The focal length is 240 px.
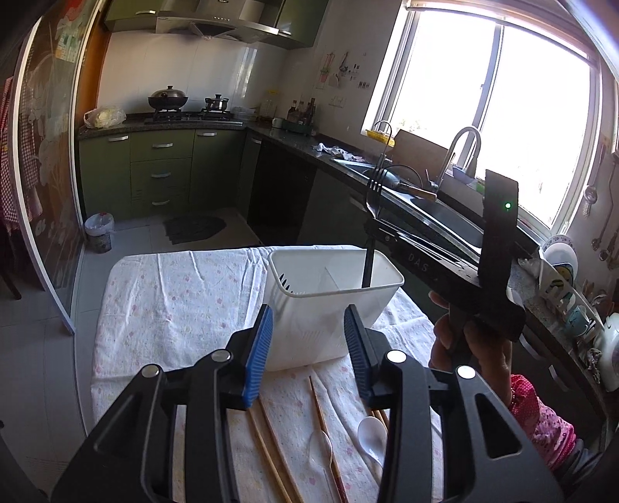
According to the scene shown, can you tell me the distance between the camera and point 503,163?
89.2cm

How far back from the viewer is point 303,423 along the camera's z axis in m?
0.234

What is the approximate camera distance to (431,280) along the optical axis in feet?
0.487

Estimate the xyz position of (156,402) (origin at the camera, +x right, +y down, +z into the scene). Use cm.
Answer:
(-4.4, 4.4, 4.9)

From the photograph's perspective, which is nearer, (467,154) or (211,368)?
(211,368)

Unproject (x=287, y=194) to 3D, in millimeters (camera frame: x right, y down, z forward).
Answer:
(-110, -327, 1299)

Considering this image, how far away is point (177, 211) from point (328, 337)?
1825mm

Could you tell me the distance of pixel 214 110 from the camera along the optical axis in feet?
5.139

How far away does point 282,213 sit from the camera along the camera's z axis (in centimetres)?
137.7

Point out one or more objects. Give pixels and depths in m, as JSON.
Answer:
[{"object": "white caddy", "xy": [329, 310], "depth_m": 0.223}, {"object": "clothed bench", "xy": [174, 302], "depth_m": 0.329}, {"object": "chopsticks", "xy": [264, 446], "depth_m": 0.196}]

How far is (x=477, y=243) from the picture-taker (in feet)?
2.928

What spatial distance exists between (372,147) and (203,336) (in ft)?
5.017

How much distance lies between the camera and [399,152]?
1.241 meters

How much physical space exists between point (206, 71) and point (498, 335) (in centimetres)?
237.8

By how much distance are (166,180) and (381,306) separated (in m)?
1.743

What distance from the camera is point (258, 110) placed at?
6.579ft

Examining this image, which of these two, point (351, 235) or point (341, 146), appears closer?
point (351, 235)

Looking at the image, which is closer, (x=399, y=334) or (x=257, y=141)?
(x=399, y=334)
